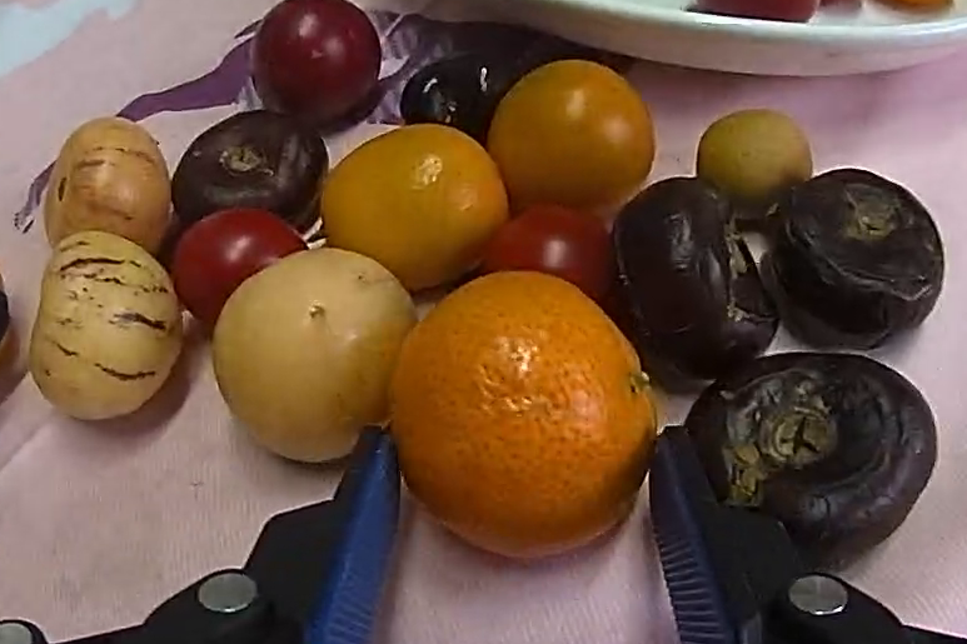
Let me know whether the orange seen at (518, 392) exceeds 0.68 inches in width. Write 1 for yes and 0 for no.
1
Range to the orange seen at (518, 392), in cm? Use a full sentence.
In camera coordinates, the orange seen at (518, 392) has a depth of 11.0 centimeters.
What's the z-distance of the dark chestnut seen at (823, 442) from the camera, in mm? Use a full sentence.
The camera sees the dark chestnut seen at (823, 442) at a depth of 123 millimeters.
